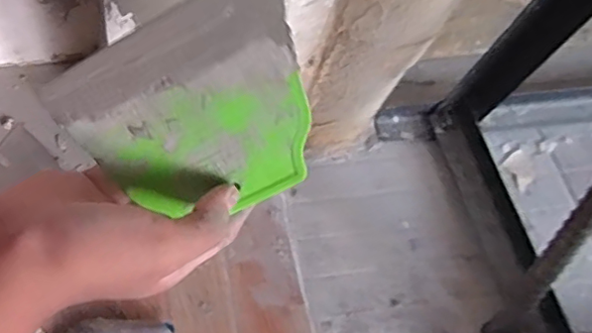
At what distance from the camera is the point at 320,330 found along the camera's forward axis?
56.7 cm

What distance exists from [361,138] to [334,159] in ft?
0.138

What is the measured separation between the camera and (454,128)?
2.251 feet

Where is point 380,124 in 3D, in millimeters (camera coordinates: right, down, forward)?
(90, -50, 675)

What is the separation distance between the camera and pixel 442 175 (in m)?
0.664

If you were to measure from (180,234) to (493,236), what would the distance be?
1.518ft

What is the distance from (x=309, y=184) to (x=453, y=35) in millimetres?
246

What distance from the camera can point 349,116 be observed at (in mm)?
574

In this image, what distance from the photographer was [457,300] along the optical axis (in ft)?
2.009

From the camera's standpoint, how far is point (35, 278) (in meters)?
0.225

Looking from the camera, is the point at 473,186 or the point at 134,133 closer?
the point at 134,133

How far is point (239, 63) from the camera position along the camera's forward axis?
0.264 m

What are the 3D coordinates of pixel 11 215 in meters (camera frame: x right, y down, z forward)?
(-0.125, 0.023, 0.229)

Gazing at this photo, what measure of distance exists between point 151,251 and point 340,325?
368mm

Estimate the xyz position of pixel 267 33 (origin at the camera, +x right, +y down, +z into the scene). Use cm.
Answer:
(-1.4, -6.3, 26.1)

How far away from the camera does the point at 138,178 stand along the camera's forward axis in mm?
283

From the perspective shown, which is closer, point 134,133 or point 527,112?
point 134,133

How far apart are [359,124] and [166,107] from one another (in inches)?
13.73

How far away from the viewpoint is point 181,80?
0.265 metres

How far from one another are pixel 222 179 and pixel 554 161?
53.1 cm
